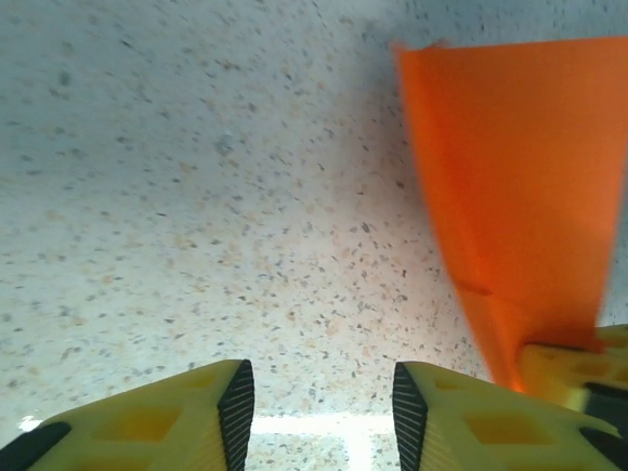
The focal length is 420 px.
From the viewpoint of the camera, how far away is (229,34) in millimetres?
174

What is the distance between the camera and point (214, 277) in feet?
0.59

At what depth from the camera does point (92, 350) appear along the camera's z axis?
0.17m

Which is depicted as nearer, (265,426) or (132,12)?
(132,12)

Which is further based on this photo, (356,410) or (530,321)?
(356,410)

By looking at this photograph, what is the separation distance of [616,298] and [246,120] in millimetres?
225

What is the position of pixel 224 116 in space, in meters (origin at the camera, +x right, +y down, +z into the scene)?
(-0.037, -0.050, 0.175)

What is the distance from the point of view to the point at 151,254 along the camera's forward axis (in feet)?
0.56

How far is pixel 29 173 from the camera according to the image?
6.26 inches

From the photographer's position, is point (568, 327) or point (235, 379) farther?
point (568, 327)

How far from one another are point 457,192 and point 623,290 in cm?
13.8

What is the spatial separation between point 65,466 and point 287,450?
0.507 feet

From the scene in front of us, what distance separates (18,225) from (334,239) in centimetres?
12.5

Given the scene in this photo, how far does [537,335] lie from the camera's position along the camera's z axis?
167 millimetres

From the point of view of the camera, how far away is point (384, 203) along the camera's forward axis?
196 millimetres

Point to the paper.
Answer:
(523, 174)

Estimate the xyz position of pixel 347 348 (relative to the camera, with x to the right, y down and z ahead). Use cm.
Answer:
(1.5, 5.2, 19.6)

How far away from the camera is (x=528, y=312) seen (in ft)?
0.55
